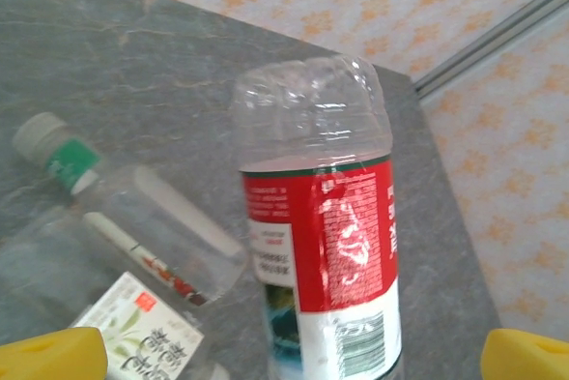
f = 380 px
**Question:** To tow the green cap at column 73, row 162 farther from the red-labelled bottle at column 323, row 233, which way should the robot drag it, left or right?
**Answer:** left

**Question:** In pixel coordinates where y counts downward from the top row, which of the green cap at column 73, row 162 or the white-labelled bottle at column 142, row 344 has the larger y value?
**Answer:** the white-labelled bottle

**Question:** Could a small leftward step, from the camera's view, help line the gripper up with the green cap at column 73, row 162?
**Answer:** yes

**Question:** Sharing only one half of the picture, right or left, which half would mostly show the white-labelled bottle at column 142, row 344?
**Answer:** left

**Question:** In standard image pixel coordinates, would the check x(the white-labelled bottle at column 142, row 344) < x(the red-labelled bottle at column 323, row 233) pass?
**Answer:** yes

